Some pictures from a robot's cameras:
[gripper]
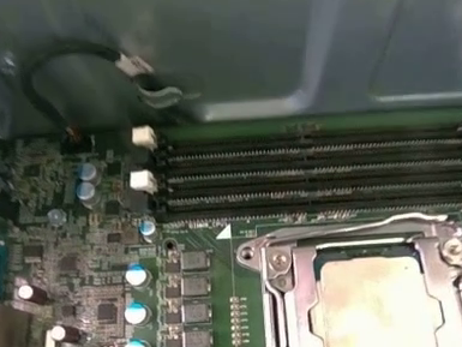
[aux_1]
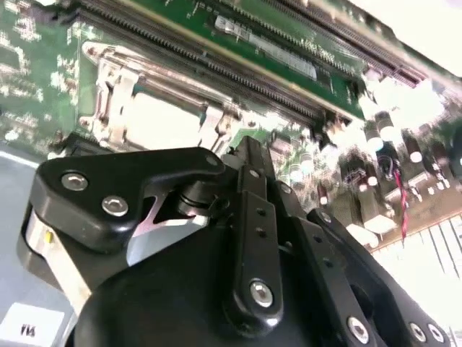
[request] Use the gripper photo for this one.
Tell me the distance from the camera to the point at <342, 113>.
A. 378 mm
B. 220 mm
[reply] B.
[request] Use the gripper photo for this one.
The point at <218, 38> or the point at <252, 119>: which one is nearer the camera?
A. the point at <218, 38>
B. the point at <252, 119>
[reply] A.
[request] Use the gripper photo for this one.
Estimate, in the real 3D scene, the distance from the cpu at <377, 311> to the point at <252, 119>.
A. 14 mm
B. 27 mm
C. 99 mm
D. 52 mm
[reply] C.
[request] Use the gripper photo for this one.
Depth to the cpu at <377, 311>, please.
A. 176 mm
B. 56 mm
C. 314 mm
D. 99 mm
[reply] A.
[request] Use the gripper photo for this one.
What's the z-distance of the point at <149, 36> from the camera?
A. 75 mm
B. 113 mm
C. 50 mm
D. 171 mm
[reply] D.
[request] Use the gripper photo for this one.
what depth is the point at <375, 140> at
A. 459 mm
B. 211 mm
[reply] B.
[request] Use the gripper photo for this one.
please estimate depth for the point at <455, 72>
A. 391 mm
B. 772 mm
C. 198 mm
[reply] C.
